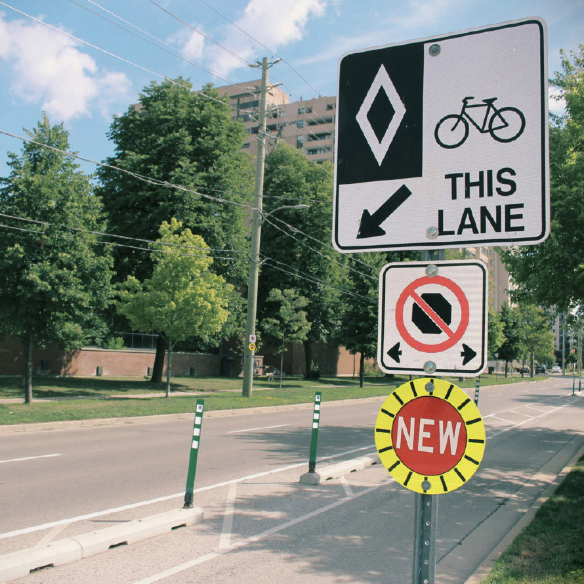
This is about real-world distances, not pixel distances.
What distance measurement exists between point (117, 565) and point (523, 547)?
13.2 ft

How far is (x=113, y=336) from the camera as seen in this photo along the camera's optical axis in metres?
35.8

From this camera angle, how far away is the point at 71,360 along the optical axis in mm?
34531

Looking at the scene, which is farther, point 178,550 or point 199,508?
point 199,508

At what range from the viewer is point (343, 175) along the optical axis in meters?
2.45

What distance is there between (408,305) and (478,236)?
37 cm

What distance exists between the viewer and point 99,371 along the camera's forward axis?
36.3 m

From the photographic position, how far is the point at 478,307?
211 cm

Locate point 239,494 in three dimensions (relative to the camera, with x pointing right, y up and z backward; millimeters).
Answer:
(-746, -2864, -8055)

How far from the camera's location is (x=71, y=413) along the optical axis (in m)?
15.7

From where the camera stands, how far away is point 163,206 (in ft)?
94.4

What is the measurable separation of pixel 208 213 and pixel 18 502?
24732 millimetres

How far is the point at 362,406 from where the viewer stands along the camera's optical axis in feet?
79.2

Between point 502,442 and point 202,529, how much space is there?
10.6 m

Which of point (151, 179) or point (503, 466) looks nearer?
point (503, 466)

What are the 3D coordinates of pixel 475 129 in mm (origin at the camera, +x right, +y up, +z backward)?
(705, 626, -2193)

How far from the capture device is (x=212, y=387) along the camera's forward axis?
105 ft

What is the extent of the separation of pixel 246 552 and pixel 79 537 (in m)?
1.64

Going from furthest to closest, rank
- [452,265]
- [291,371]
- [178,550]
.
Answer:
1. [291,371]
2. [178,550]
3. [452,265]

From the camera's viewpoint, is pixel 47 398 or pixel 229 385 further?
pixel 229 385

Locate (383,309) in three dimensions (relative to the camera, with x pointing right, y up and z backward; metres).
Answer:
(0.36, -0.07, -2.26)

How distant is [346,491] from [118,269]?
2473 cm

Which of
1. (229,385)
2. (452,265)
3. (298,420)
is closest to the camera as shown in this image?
(452,265)
